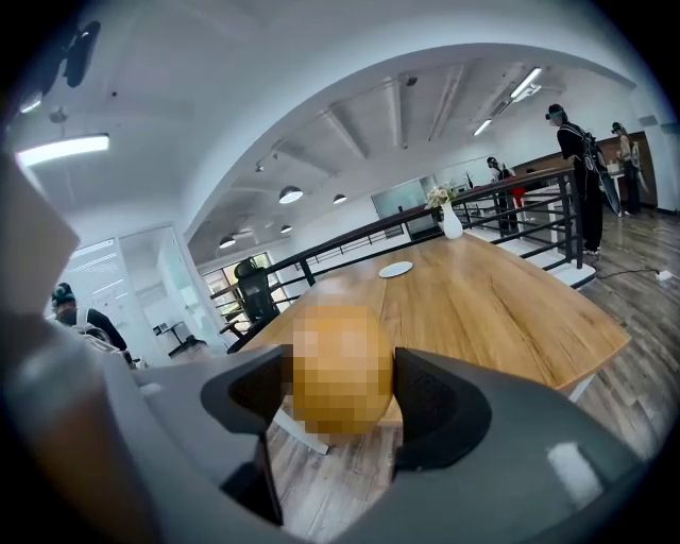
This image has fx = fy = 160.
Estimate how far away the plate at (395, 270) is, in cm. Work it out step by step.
True size: about 15.2 cm
Edge pixels: (380, 275), (412, 264)
Size in the image = sqrt((412 - 380)^2 + (275 - 264)^2) = 34 px
Depth = focal length * true size / size in the image = 160 * 15.2 / 34 = 71.5 cm
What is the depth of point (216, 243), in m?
4.865
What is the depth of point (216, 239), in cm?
486.5
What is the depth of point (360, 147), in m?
4.636
